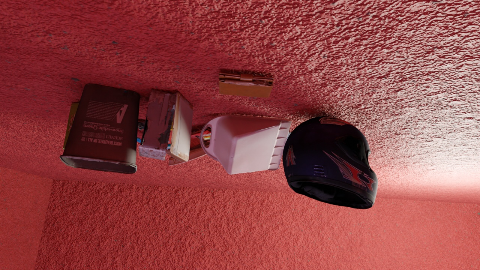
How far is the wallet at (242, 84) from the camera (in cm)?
84.7
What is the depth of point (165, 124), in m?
0.911
